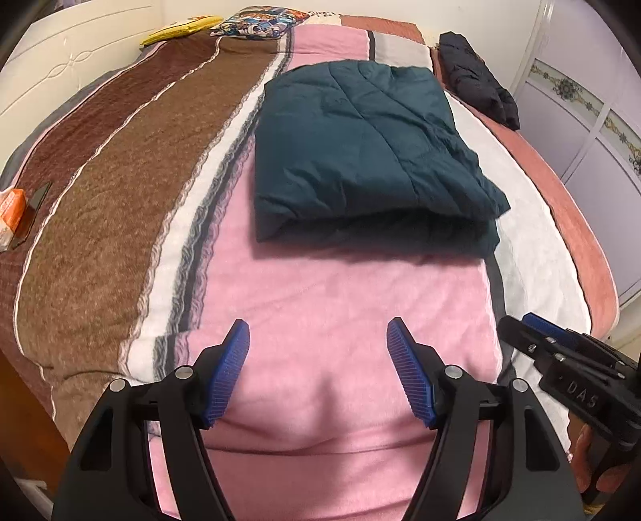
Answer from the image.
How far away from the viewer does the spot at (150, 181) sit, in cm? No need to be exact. Somewhere near 28 cm.
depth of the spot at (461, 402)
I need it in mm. That's 56 mm.
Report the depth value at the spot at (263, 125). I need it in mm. Approximately 214 mm.
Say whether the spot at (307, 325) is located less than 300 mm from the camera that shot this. yep
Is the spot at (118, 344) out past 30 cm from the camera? nope
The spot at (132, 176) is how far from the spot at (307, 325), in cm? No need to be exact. Somewhere around 33 cm.
